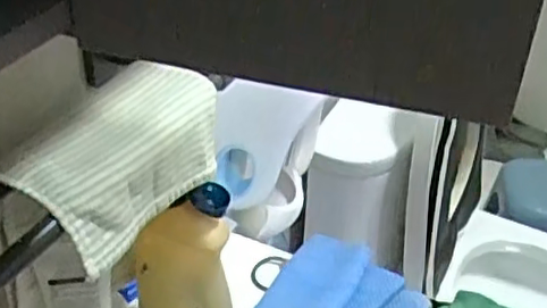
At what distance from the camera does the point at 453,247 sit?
1.31 meters

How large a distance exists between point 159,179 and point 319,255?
27.0cm

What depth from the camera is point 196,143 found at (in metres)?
0.51

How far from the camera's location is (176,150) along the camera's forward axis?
48.5 centimetres

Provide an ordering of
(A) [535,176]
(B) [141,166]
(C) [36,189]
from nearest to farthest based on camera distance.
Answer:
(C) [36,189], (B) [141,166], (A) [535,176]

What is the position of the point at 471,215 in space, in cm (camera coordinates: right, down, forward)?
(35.3, 11.0, 131.4)

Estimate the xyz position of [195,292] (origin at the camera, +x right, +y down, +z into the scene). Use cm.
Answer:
(-6.3, 11.2, 57.1)

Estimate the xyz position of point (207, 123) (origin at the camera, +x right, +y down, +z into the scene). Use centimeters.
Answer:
(-4.8, -2.2, 51.2)

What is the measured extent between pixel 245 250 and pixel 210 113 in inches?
10.99

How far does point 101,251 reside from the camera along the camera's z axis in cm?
42.4

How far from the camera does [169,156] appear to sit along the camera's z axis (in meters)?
0.48

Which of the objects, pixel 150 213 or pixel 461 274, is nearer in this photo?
pixel 150 213

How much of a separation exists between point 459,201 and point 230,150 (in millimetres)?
620

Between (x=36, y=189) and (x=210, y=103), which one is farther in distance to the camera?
(x=210, y=103)

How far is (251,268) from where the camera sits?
2.495 ft

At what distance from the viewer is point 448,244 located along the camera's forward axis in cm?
131.2

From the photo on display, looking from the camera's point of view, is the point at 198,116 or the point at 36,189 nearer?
the point at 36,189

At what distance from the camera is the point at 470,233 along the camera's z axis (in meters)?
1.32

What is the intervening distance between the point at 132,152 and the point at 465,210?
926 millimetres

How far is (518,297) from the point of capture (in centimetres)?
130.9

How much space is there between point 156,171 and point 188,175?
4.2 centimetres

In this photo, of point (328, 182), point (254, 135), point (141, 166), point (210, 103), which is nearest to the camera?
point (141, 166)

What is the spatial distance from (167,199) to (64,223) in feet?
0.33
